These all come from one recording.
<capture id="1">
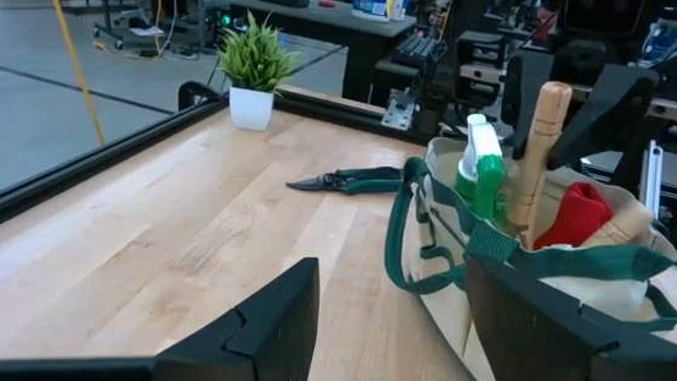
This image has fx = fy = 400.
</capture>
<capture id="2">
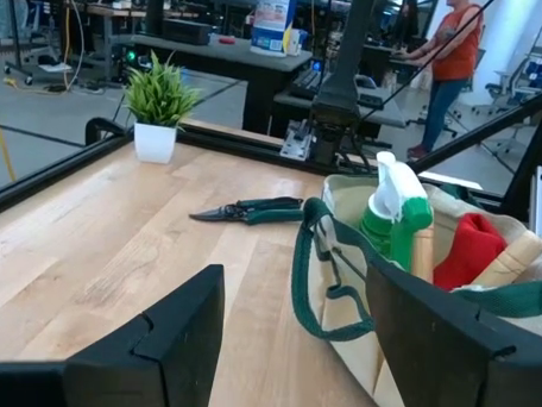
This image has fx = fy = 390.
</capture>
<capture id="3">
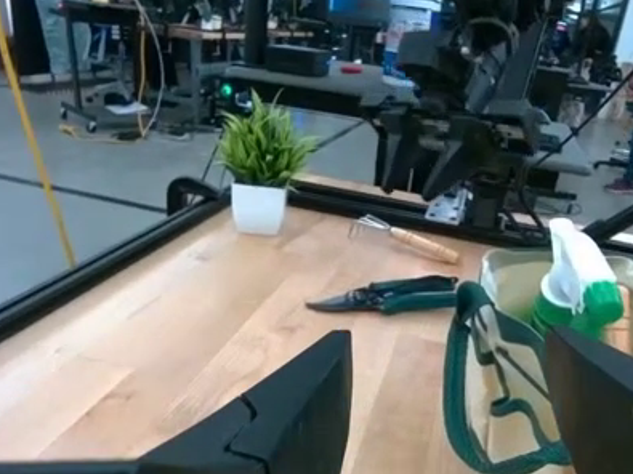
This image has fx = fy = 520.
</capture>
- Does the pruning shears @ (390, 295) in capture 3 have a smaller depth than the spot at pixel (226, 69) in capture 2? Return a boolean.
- True
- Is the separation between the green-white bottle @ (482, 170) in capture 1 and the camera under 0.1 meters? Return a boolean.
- False
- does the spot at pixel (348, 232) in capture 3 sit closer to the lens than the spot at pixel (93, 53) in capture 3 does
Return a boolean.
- True
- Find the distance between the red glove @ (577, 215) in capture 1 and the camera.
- 0.284 meters.
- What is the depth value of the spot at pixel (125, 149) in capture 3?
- 4.248 meters.
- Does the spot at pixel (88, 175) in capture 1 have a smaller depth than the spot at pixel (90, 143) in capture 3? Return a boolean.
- True
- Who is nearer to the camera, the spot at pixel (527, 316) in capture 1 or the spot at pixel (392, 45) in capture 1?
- The spot at pixel (527, 316) in capture 1.
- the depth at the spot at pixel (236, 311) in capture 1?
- 0.074 meters.
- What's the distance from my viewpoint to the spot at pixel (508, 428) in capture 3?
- 0.272 meters.
